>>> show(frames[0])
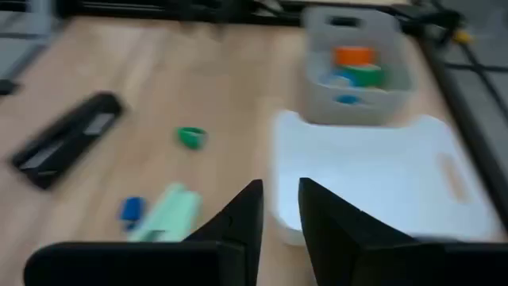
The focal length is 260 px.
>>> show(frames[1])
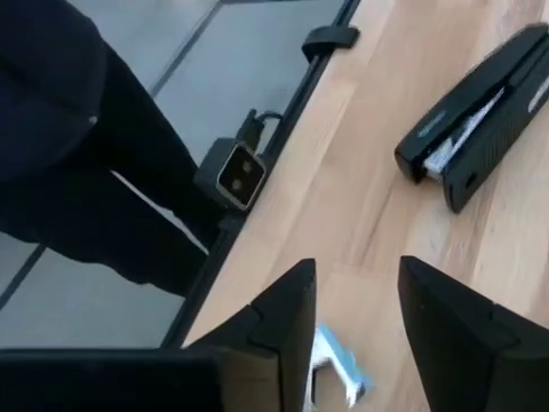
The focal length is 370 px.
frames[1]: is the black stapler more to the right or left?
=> Right
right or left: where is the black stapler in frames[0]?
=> Left
